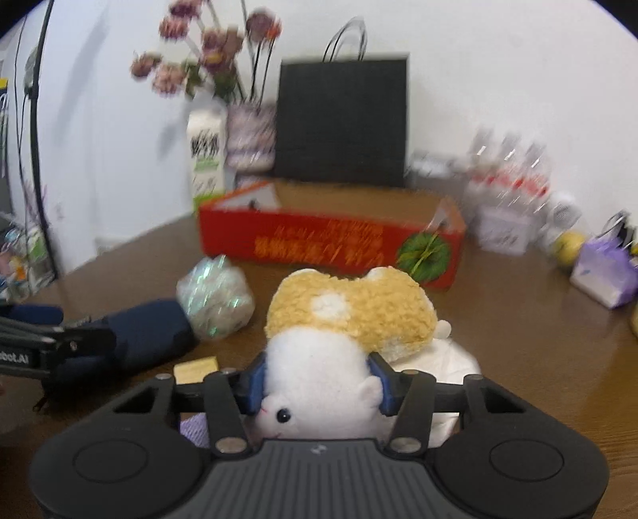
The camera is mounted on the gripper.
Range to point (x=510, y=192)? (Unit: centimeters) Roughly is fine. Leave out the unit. 47
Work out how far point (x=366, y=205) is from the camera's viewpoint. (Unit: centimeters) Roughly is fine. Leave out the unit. 51
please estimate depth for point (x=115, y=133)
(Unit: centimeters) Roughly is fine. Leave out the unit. 75
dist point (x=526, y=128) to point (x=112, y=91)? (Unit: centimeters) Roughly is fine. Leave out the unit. 125
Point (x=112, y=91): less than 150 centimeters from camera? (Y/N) Y
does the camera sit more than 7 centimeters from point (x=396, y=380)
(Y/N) Y
